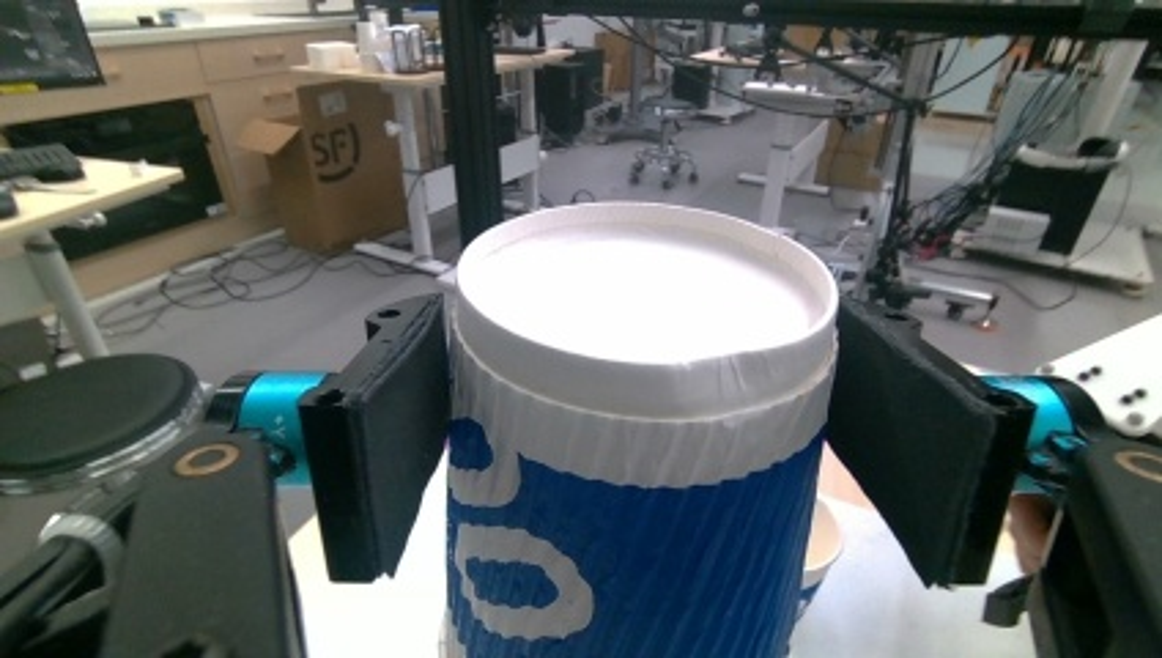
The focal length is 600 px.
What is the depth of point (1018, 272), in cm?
244.0
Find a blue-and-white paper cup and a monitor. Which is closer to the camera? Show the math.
Blue-and-white paper cup: pixel (642, 311), depth: about 8.8 cm
Monitor: pixel (45, 47), depth: about 130.2 cm
Compare the depths: 8.8 < 130.2
Closer to the camera: blue-and-white paper cup
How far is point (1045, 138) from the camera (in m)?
2.478
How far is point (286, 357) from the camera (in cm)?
179.9
